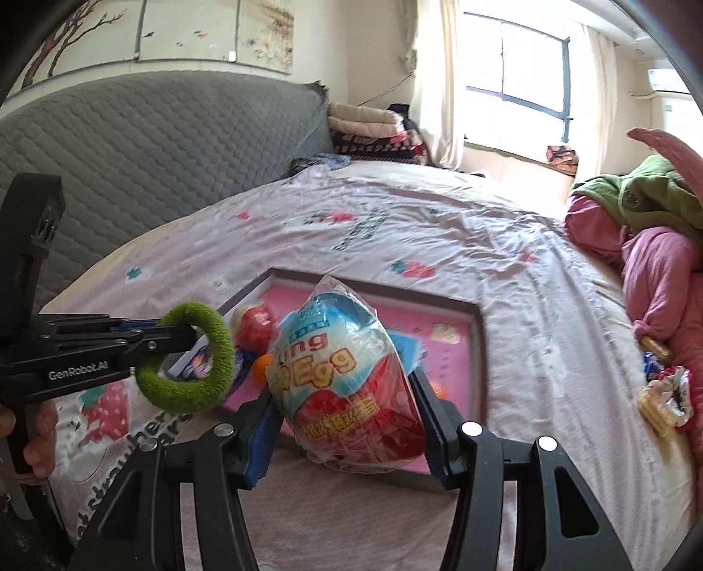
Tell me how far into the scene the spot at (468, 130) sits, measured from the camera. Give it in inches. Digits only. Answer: 96
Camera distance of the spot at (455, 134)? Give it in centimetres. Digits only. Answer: 200
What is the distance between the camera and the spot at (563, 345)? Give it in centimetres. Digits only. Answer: 29
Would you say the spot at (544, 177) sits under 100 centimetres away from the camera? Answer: nope
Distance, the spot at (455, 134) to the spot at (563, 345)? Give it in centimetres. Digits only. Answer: 250
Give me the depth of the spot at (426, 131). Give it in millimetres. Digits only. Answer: 2030
